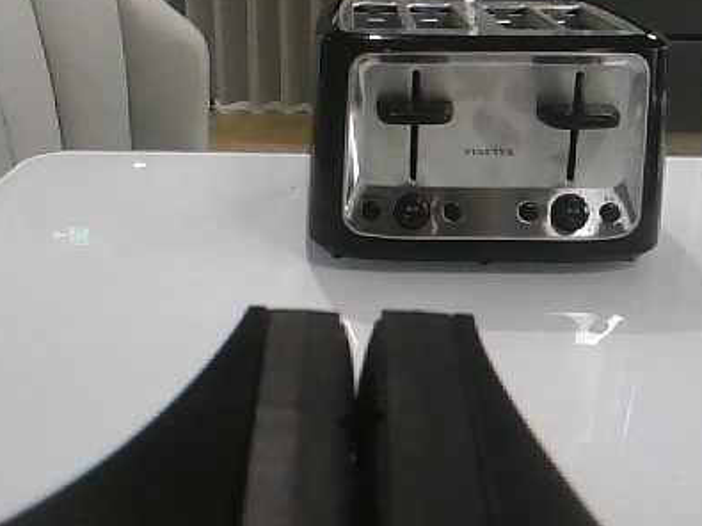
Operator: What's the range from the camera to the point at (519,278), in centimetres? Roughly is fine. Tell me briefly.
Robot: 64 cm from the camera.
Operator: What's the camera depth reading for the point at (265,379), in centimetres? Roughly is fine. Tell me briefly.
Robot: Roughly 10 cm from the viewpoint.
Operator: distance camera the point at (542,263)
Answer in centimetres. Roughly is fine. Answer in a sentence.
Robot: The depth is 67 cm.
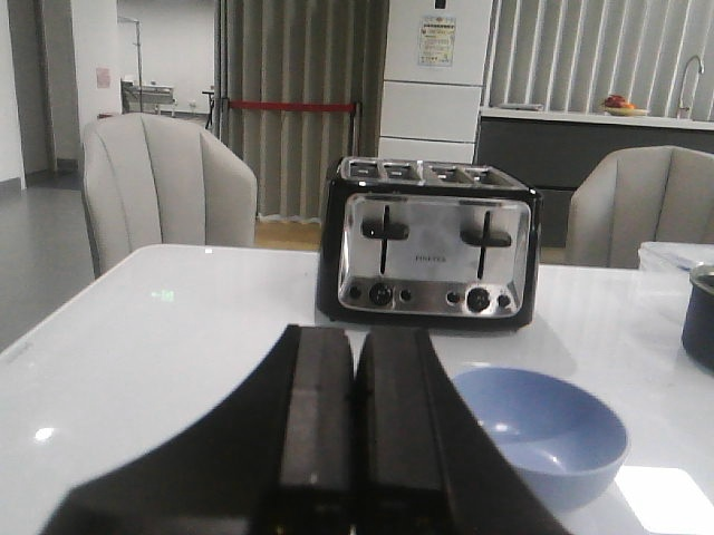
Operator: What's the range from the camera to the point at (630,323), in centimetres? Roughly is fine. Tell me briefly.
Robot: 72 cm from the camera.
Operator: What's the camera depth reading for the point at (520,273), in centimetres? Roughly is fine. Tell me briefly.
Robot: Roughly 64 cm from the viewpoint.
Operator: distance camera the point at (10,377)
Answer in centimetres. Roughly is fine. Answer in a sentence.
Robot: The depth is 51 cm.
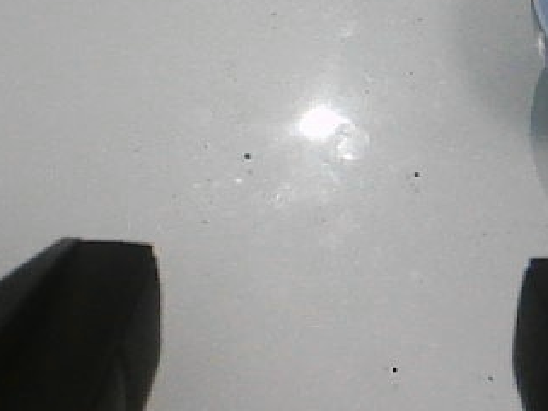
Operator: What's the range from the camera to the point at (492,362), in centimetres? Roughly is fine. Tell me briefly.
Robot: 34 cm from the camera.
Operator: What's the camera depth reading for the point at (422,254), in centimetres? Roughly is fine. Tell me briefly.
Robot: Roughly 36 cm from the viewpoint.
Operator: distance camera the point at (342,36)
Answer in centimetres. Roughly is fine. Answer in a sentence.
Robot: The depth is 41 cm.
